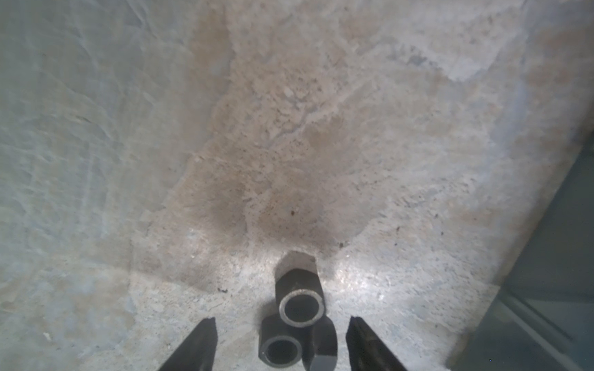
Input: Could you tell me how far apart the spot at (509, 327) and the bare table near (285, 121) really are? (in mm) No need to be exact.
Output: 138 millimetres
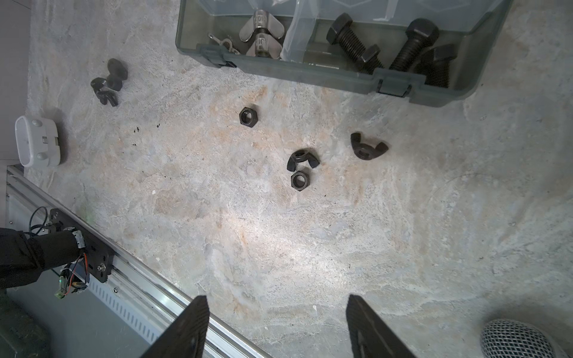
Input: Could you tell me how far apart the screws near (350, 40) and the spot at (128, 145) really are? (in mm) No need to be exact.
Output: 374 millimetres
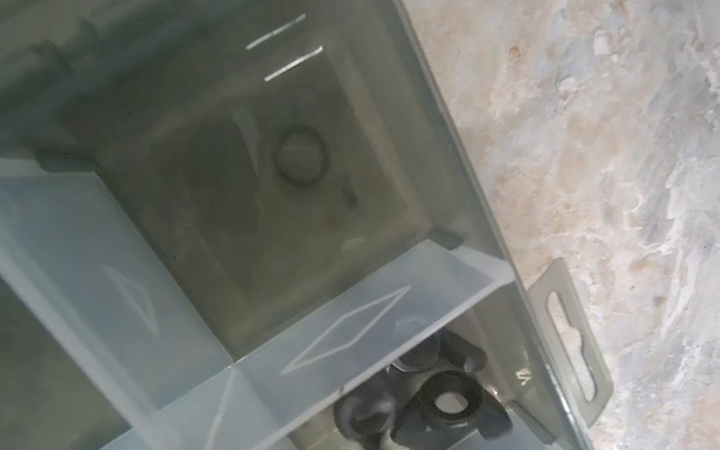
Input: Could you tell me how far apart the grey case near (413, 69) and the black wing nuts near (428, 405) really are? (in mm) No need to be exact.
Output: 95 millimetres
